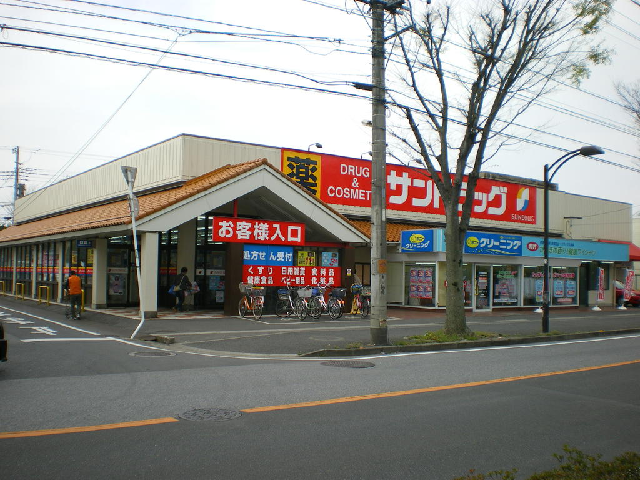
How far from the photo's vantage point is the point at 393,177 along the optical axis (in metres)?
28.9

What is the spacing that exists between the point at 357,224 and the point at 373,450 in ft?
73.6

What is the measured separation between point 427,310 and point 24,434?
70.2 feet

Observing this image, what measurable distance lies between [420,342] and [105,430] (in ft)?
31.7

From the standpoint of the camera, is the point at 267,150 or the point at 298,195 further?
the point at 267,150

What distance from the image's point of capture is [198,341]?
13.5m

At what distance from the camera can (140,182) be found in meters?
24.8

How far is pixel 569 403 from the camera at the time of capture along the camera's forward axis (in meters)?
7.70

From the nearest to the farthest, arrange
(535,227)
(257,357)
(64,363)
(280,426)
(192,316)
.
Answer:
(280,426) < (64,363) < (257,357) < (192,316) < (535,227)

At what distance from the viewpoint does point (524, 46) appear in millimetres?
14898

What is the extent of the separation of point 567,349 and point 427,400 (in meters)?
8.16

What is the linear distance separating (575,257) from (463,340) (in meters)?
19.4

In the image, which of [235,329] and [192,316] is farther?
[192,316]

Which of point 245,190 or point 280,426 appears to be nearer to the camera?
point 280,426

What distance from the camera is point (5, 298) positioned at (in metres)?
29.8

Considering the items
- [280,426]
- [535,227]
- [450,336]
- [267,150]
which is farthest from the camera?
[535,227]

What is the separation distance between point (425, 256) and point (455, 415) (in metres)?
18.9

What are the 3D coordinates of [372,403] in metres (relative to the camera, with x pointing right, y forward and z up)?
(0.71, 7.41, -2.21)

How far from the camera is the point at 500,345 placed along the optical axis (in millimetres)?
15000

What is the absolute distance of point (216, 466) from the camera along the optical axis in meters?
4.82

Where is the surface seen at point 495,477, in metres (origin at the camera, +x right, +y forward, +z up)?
(1.45, 4.52, -1.96)

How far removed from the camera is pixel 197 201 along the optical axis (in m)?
18.6

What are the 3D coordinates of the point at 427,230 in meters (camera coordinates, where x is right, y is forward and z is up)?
(4.92, 25.03, 0.44)
